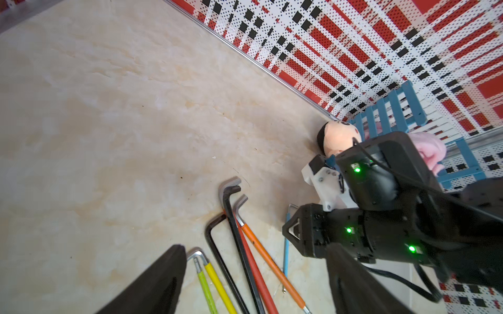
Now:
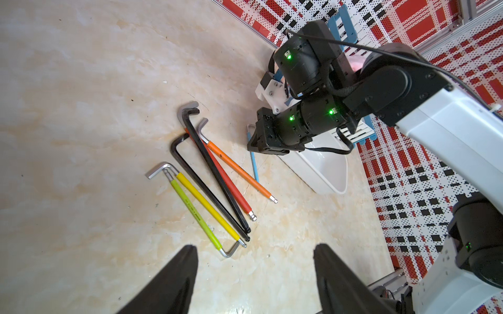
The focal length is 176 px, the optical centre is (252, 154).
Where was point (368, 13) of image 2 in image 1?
[439, 88]
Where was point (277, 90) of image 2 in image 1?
[328, 178]
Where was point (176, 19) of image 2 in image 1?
[234, 96]
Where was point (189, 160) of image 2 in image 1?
[220, 246]
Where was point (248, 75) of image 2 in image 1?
[295, 146]
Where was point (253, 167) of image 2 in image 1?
[289, 258]
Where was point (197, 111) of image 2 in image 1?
[239, 189]
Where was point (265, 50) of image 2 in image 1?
[315, 119]
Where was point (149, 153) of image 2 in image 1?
[184, 236]
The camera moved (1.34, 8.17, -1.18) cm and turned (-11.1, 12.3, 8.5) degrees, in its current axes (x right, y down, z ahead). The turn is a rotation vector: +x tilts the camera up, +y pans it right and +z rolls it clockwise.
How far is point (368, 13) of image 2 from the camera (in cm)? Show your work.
In image 1: (439, 88)
Lens distortion: small, but non-square pixels can throw off triangulation
Estimated depth ≈ 59.7 cm
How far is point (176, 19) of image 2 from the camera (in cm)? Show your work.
In image 1: (234, 96)
Lens distortion: small, but non-square pixels can throw off triangulation
Estimated depth ≈ 38.5 cm
